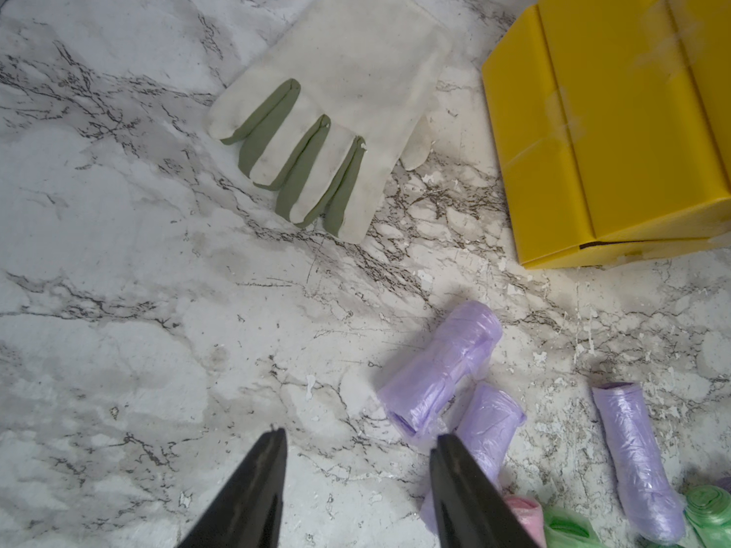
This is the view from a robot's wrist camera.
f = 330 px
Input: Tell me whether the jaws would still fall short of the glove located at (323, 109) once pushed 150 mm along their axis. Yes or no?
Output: yes
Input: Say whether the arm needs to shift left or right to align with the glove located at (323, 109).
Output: My answer: left.
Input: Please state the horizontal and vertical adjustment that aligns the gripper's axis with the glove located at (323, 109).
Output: It's 27 mm to the left and 68 mm up.
